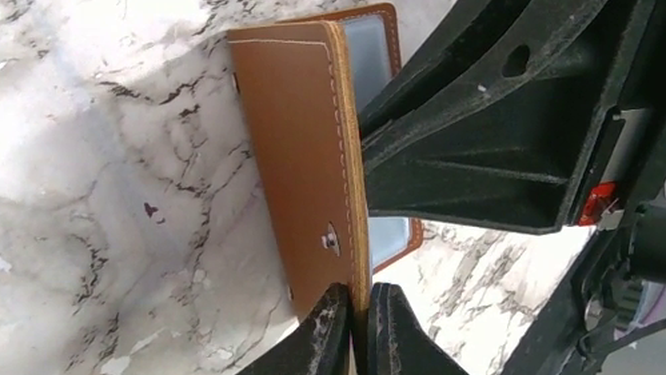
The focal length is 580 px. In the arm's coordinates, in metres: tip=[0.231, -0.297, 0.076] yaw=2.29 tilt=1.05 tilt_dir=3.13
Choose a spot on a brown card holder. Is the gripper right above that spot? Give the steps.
Brown card holder: at (299, 76)
Going straight down, the gripper lands at: (225, 259)
Offset right in the image ≈ -0.016 m, ignoring height (the point only appears right of the landing spot because of the viewpoint)
Offset up in the image ≈ 0.054 m
Image right, in the arm's axes = (cos(yaw), sin(yaw)) = (cos(2.29), sin(2.29)) = (-0.659, 0.752)
Image up, in the arm's axes = (-sin(yaw), cos(yaw)) = (-0.752, -0.659)
Move = offset right × image right + offset up × image up = -0.016 × (-0.659, 0.752) + 0.054 × (-0.752, -0.659) = (-0.030, -0.048) m
Target = tip + move = (0.231, -0.297) + (-0.030, -0.048) = (0.201, -0.345) m
Distance to move = √((-0.030)² + (-0.048)²) = 0.057 m
Lined up (within 0.02 m)? 0.057 ≥ 0.02, so no
